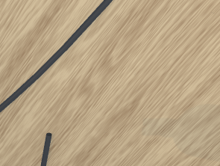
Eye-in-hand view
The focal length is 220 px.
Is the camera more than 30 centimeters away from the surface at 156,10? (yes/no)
No.
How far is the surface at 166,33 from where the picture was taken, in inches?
Estimated at 8.2 inches.
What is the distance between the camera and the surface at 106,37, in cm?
Around 20.7 centimeters.
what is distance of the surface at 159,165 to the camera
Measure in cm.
Close to 26.1 centimeters.
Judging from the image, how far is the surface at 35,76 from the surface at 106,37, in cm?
Around 7.7 centimeters, point to point.
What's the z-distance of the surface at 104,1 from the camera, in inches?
Close to 7.5 inches.
